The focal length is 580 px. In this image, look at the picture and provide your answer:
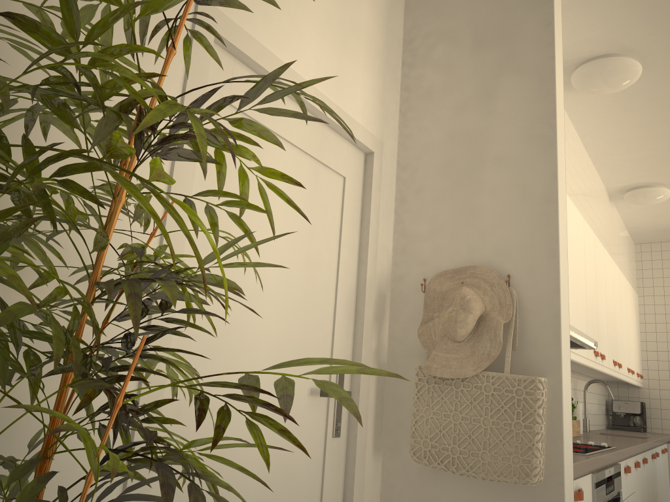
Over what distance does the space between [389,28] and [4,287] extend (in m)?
1.83

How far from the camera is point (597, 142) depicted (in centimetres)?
401

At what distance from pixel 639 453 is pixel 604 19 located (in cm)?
261

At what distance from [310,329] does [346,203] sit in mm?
477

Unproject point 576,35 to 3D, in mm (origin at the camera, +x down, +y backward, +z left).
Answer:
(-1047, -2874, -1198)

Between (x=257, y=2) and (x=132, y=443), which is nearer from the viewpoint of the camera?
(x=132, y=443)

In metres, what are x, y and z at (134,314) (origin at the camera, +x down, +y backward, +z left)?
(0.07, -0.56, 0.19)

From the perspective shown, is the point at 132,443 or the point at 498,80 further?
the point at 498,80

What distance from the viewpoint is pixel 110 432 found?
1.15 meters

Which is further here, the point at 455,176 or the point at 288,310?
the point at 455,176

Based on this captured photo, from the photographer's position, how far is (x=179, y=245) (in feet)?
4.33

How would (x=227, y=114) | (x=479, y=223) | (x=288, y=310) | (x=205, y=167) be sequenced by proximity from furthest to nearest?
(x=479, y=223) → (x=288, y=310) → (x=227, y=114) → (x=205, y=167)

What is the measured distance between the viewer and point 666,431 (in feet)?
18.9

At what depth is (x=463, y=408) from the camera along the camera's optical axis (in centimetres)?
185

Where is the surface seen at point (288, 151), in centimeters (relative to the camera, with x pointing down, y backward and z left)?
(-29, -177, 14)

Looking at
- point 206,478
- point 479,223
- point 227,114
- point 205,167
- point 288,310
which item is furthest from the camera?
point 479,223

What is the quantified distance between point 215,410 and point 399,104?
146 centimetres

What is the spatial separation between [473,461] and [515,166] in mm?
993

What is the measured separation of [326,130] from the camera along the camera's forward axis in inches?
76.5

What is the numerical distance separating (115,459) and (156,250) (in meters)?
0.46

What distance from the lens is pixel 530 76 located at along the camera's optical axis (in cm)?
208

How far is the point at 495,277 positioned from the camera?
1.93 metres

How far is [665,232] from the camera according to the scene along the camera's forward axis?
5.86m
